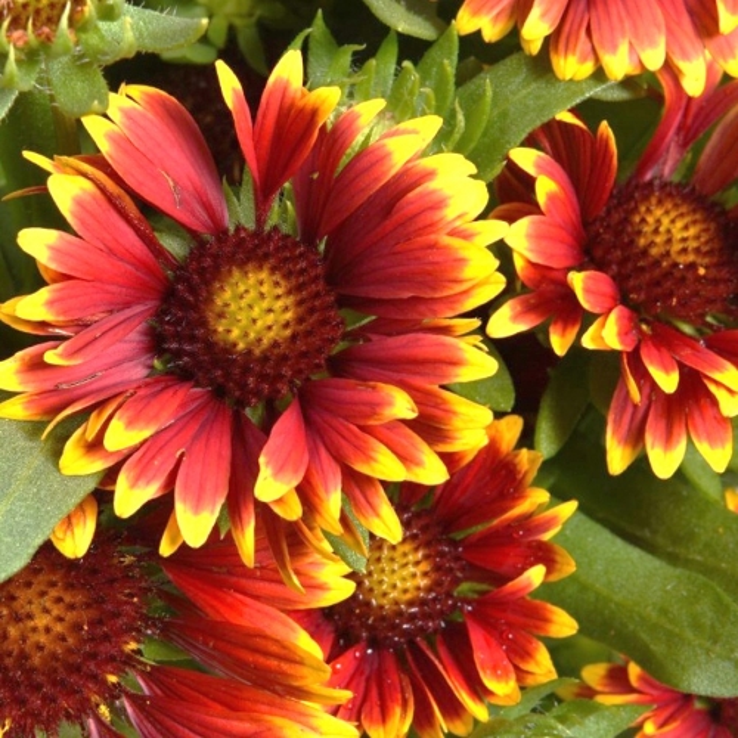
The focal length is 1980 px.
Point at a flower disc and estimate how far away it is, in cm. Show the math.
Pixel: (250, 316)
Edges: (161, 352), (326, 287)
Apparent size = sqrt((326 - 161)^2 + (352 - 287)^2) = 177 px
Physical size ≈ 2.5 cm
Distance = focal length * physical size / apparent size = 1980 * 2.5 / 177 = 28.0 cm
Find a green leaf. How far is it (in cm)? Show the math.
Pixel: (521, 104)
Edges: (468, 154), (601, 73)
Apparent size = sqrt((601 - 468)^2 + (154 - 73)^2) = 156 px
Physical size ≈ 2.3 cm
Distance = focal length * physical size / apparent size = 1980 * 2.3 / 156 = 29.2 cm
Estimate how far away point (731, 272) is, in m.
0.314
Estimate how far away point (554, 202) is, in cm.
28.7
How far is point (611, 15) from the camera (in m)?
0.286
